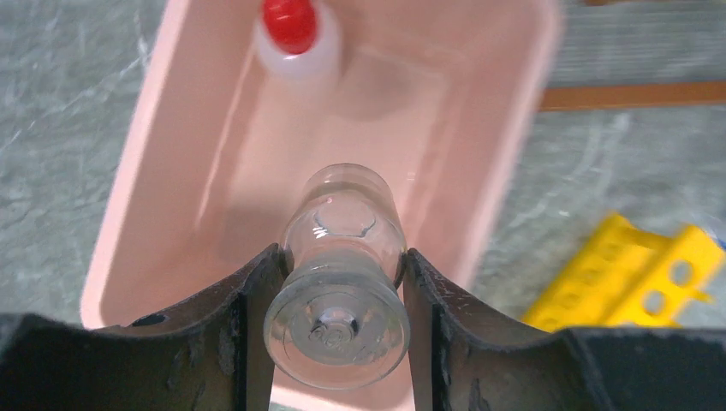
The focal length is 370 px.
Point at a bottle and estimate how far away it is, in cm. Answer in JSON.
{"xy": [298, 42], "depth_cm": 21.9}
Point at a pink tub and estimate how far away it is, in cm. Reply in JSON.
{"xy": [447, 59], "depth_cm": 34.1}
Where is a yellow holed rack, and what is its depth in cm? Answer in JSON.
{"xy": [601, 295], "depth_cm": 36.6}
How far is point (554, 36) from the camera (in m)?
0.211
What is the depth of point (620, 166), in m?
0.370
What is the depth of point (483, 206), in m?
0.218
